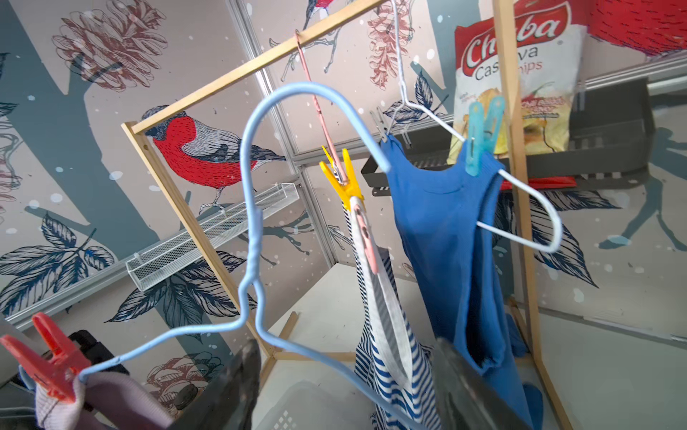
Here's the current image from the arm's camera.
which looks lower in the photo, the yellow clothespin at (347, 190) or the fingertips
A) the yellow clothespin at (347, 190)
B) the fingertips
B) the fingertips

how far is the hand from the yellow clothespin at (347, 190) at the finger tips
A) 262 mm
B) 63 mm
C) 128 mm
C) 128 mm

